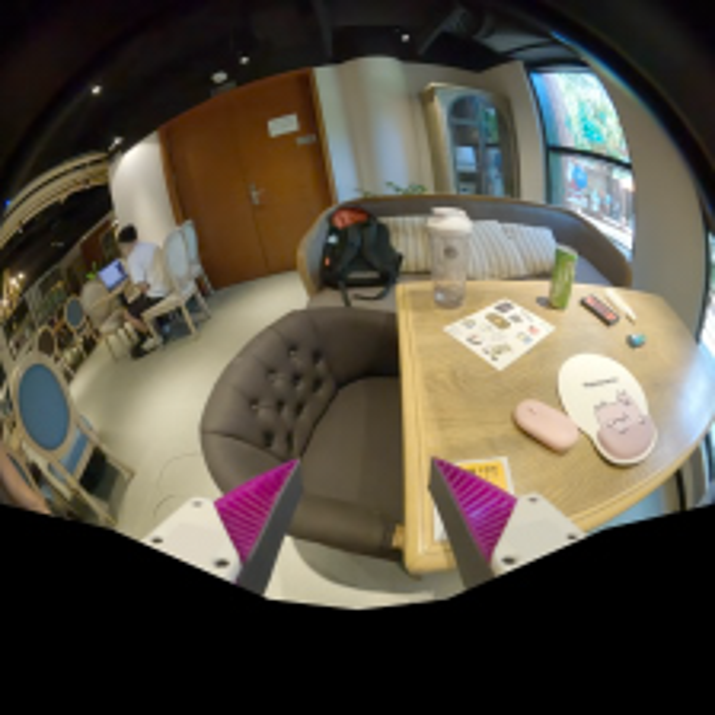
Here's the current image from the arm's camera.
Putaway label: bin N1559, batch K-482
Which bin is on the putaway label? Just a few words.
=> Bin N1559
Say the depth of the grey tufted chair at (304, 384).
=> 28.7 in, roughly.
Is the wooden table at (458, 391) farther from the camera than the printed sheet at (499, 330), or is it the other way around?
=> The printed sheet lies farther out.
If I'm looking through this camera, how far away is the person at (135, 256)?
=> Roughly 67.9 in.
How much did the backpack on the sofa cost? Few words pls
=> Can't tell from the photo.
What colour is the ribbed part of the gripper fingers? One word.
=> Magenta
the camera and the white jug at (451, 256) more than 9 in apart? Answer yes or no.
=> Yes.
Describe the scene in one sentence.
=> A two-jaw gripper faces a wooden table with assorted items on it in a café-like room, with a tufted armchair, a sofa, and someone using a laptop in the background.
